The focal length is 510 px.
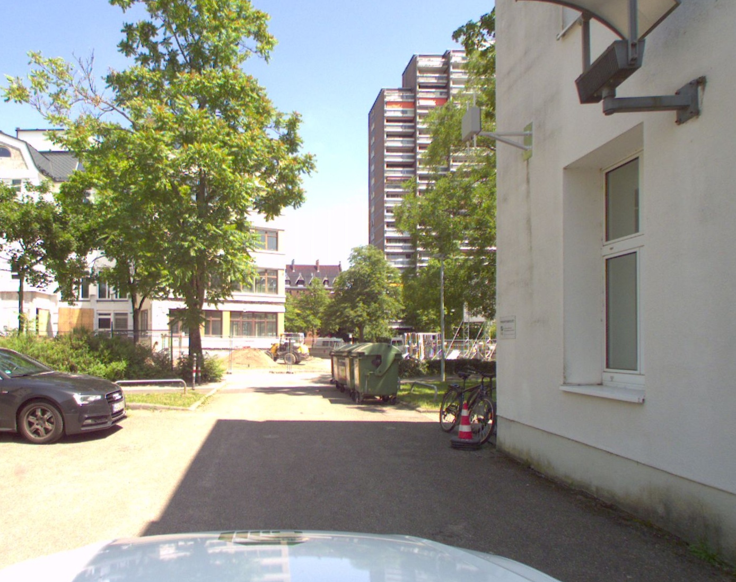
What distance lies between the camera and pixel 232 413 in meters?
9.97

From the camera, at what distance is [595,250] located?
6.12 meters

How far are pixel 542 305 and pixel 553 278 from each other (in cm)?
37

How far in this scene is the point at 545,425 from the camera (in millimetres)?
6154

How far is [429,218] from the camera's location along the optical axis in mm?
19369

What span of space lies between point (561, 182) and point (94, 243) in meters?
15.6

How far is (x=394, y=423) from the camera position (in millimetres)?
9377

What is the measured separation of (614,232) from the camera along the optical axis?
6190 mm

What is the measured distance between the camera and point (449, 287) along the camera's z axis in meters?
24.0

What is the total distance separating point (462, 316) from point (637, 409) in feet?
147

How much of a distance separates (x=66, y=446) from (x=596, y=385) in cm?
650

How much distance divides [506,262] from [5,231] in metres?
14.9

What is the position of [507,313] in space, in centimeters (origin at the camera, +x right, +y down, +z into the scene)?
(169, 31, 718)

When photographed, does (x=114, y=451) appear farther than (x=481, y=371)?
No

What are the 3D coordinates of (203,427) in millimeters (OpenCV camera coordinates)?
(-2762, 2268, 8123)

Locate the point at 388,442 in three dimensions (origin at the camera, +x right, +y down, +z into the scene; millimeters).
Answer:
(252, 2179, 7550)

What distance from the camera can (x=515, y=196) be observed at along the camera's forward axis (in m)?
7.09

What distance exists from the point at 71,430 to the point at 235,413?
12.4 feet

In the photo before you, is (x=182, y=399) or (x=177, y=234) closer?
(x=182, y=399)

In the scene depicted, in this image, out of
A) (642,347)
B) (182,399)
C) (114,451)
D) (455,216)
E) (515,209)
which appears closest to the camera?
(642,347)

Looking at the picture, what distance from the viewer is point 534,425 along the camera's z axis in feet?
21.0

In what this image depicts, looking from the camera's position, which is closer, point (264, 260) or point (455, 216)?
point (455, 216)

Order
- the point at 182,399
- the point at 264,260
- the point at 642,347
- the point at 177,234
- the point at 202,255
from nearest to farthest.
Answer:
1. the point at 642,347
2. the point at 182,399
3. the point at 202,255
4. the point at 177,234
5. the point at 264,260
